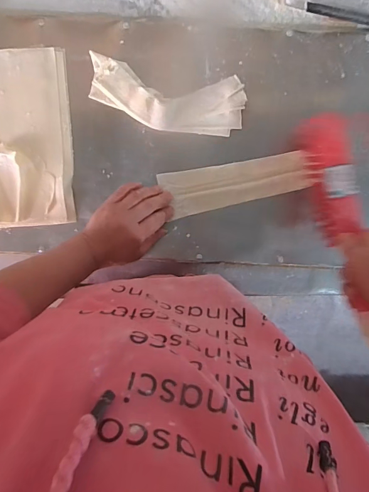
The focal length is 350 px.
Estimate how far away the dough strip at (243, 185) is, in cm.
52.6
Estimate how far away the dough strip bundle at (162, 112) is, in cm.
50.5
